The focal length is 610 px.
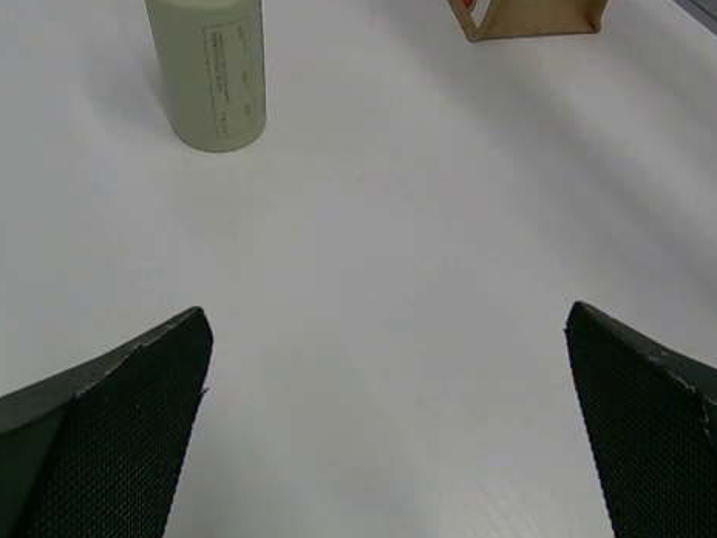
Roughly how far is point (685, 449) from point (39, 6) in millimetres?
555

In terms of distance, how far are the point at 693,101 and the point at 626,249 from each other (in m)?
0.200

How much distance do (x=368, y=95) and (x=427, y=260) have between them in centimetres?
15.8

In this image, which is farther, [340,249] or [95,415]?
[340,249]

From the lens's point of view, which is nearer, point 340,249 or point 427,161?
point 340,249

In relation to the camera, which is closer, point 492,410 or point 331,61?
point 492,410

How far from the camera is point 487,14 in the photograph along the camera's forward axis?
503 millimetres

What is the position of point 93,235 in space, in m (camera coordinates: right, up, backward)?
(-0.164, 0.021, -0.383)

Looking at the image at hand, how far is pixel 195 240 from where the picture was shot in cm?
38.9

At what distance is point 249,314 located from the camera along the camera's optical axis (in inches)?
14.39

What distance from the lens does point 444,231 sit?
0.412m

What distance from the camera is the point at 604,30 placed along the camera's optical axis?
561 millimetres

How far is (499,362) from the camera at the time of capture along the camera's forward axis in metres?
0.366

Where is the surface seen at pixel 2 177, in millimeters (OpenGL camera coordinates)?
(-229, 60, -399)

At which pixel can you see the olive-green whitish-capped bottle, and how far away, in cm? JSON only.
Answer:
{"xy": [207, 36], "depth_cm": 34.0}

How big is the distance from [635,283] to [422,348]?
0.533 ft

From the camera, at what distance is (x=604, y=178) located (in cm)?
45.5

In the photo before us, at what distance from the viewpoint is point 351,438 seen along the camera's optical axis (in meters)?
0.333
